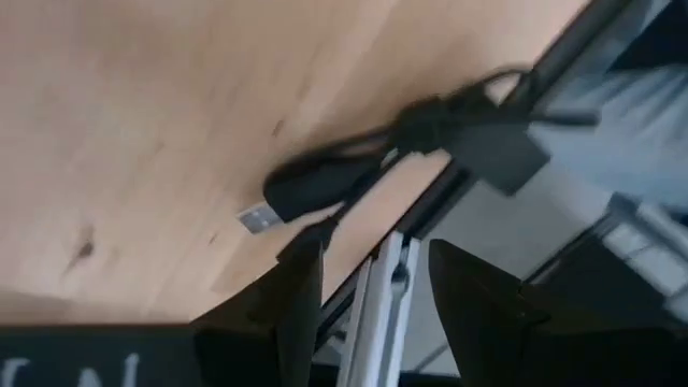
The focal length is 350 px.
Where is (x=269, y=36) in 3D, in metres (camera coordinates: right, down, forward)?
(-0.022, -0.045, 0.096)

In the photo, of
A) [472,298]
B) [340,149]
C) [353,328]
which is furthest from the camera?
[353,328]

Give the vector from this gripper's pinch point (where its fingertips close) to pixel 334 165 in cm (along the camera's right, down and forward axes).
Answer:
(-1.4, -3.0, 1.5)

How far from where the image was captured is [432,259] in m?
0.10

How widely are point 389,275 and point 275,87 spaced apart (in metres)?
0.10

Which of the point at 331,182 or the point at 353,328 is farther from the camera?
the point at 353,328

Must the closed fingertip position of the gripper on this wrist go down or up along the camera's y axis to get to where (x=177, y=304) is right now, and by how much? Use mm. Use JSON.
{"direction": "down", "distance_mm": 28}

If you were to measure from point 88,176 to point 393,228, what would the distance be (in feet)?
0.38

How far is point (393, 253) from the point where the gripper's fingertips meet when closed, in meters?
0.05

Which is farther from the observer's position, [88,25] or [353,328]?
[353,328]

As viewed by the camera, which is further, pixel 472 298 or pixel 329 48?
pixel 329 48

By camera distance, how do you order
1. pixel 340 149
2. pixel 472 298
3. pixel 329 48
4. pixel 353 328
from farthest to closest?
pixel 353 328
pixel 340 149
pixel 329 48
pixel 472 298

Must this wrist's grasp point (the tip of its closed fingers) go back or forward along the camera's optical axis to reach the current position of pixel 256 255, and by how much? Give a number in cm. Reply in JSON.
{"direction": "forward", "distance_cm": 3.7}

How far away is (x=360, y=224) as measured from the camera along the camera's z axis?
0.501 ft

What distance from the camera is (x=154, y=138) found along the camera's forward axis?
0.10 m

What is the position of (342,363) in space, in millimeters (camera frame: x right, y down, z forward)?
(-2, 74, 153)

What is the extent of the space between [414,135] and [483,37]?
3.9 cm

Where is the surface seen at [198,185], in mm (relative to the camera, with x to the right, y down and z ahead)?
(-51, -4, 119)

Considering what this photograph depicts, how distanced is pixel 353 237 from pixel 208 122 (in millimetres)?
79

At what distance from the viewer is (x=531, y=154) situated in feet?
0.46

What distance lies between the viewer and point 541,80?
5.18 inches

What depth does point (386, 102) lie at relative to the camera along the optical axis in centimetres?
12.0

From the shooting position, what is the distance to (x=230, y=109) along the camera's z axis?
0.11m

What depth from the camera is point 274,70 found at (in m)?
0.10

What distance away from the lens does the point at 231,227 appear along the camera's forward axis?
0.13 meters

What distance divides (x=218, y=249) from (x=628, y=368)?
0.13 m

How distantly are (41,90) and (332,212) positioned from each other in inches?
3.76
